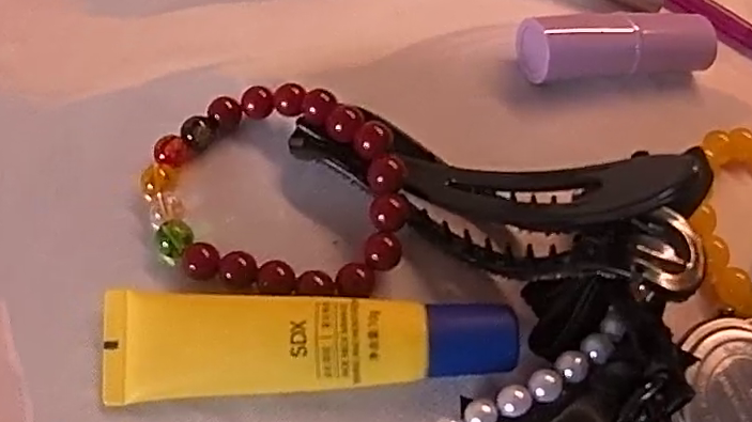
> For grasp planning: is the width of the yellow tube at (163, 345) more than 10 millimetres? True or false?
true
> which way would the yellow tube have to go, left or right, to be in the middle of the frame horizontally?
right
